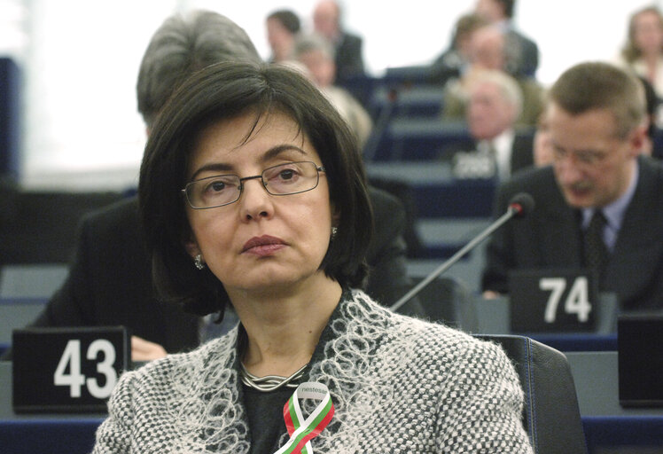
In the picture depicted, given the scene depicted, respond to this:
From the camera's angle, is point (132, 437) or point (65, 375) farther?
point (65, 375)

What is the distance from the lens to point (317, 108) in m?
2.78

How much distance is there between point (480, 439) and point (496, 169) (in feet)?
25.5

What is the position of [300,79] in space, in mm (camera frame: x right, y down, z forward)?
(-45, -211, 2859)

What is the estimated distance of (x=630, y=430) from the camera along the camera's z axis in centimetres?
311

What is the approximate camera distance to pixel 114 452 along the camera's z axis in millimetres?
2801

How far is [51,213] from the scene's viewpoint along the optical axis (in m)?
9.55

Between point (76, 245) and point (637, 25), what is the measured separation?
27.5 feet

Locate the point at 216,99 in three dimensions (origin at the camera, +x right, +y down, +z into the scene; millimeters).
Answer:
(-156, -173, 2712)

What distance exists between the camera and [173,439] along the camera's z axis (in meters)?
2.74

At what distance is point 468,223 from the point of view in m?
9.54

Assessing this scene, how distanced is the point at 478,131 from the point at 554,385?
8.40 m

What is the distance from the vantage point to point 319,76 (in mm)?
11310

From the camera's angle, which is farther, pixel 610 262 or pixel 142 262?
pixel 610 262

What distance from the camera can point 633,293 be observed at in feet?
18.3

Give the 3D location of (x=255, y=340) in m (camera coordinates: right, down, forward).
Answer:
(-0.11, 0.16, 2.85)

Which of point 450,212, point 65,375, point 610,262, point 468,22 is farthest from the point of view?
point 468,22

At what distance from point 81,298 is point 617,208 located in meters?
1.97

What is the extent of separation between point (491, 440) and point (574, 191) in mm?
3440

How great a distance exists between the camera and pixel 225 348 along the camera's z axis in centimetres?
292

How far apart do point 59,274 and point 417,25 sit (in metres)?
11.5

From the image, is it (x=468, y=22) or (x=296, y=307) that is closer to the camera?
(x=296, y=307)

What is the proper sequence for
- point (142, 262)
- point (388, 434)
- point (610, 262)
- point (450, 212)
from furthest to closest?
point (450, 212) > point (610, 262) > point (142, 262) > point (388, 434)
